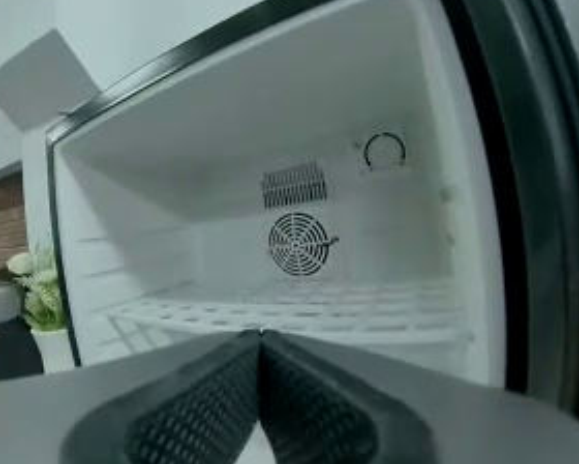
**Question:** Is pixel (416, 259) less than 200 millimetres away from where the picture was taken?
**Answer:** no

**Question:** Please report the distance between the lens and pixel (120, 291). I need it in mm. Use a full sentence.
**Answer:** The z-distance from the camera to pixel (120, 291) is 349 millimetres.

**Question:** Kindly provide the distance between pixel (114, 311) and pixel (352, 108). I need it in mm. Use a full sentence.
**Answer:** Going straight from pixel (114, 311) to pixel (352, 108) covers 349 millimetres.

